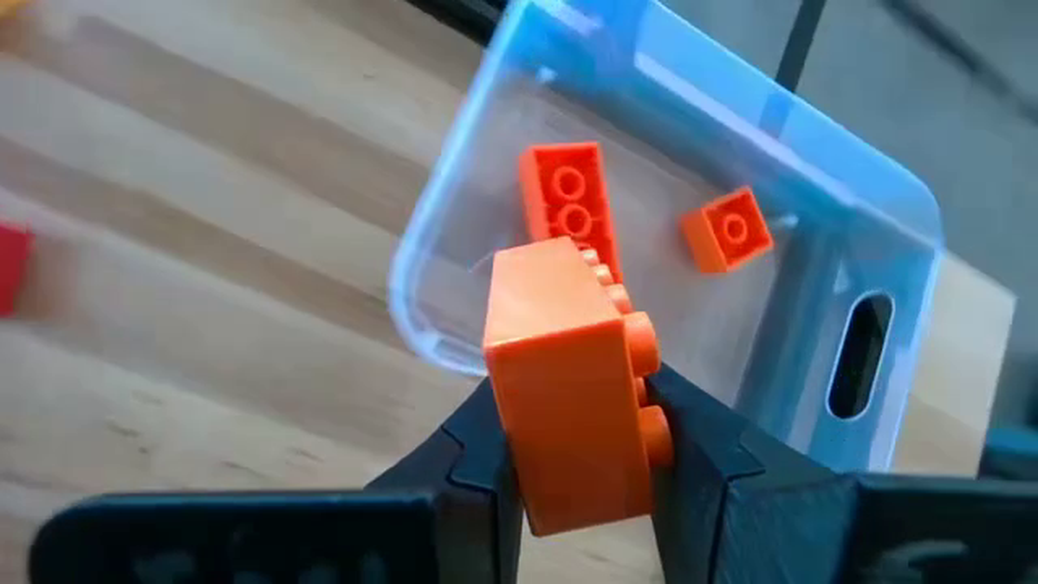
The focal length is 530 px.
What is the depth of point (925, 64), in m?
1.515
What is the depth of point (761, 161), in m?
0.247
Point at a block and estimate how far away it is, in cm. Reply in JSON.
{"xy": [560, 167], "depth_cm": 22.4}
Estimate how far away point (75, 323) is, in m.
0.189
